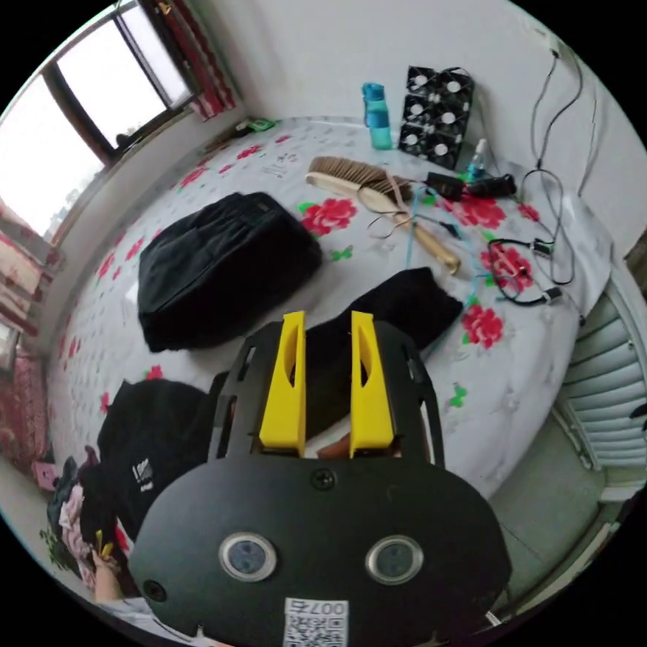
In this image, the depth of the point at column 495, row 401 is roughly 0.285 metres.
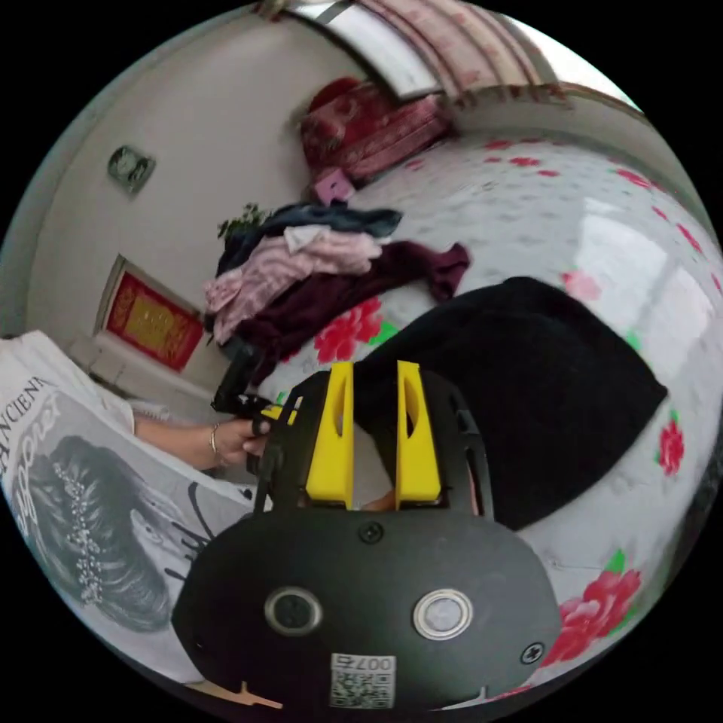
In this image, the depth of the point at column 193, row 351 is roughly 2.164 metres.
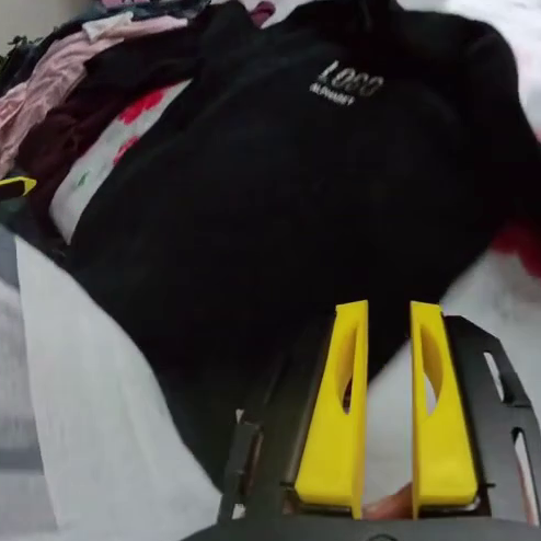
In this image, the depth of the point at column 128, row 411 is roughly 0.381 metres.
